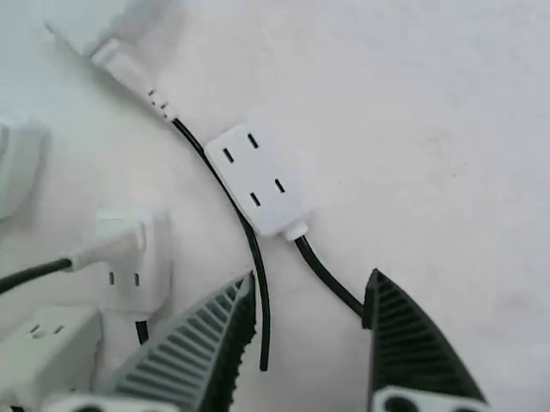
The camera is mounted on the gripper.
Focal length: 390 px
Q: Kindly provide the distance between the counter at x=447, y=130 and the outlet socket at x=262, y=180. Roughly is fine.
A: Around 0.07 meters.
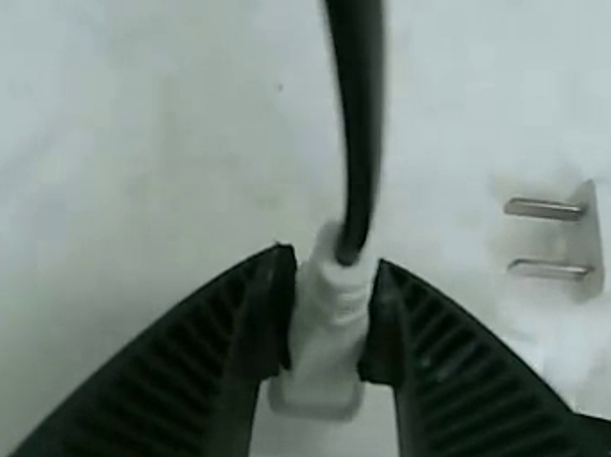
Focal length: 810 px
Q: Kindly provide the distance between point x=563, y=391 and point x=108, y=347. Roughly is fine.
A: Around 0.09 meters.
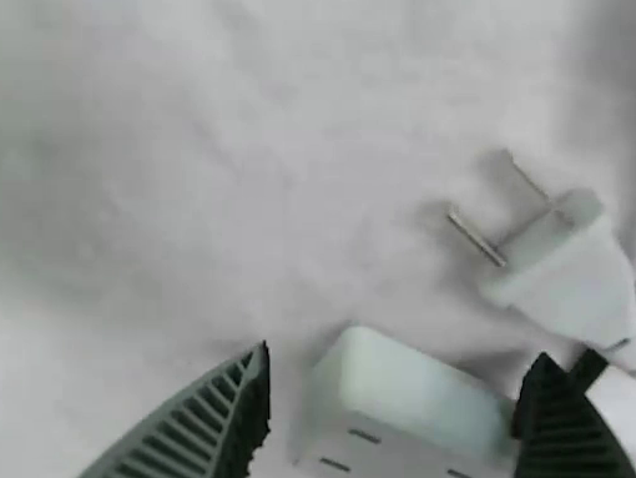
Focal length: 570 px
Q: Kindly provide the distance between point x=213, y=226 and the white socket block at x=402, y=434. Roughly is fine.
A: Around 0.06 meters.
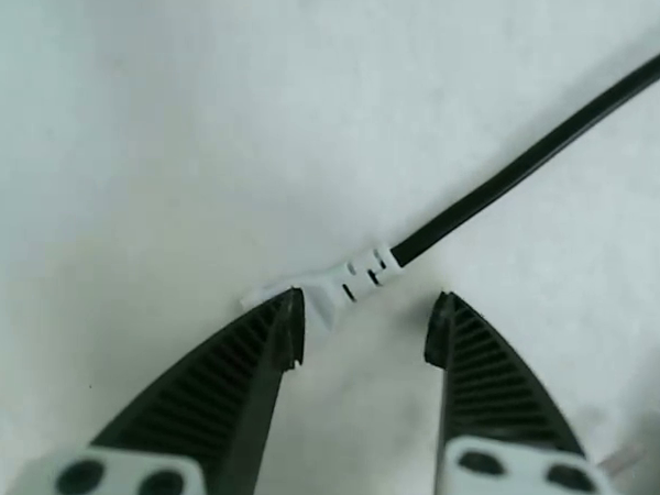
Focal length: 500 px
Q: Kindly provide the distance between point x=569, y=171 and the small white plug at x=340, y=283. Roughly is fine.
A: Around 0.07 meters.
